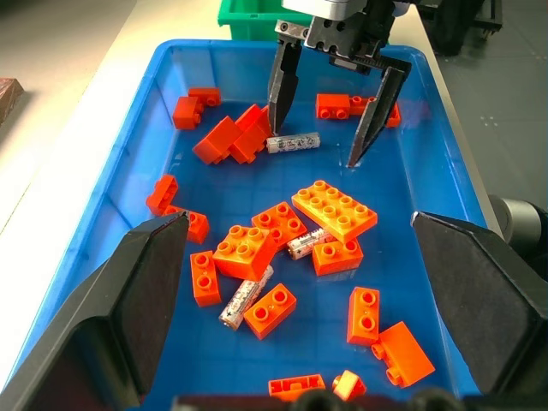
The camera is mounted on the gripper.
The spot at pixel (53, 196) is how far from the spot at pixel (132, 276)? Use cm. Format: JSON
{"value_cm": 24.9}

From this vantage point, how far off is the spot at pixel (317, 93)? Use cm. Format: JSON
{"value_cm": 31.3}

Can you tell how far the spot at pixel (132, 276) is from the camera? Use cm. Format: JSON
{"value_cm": 6.5}

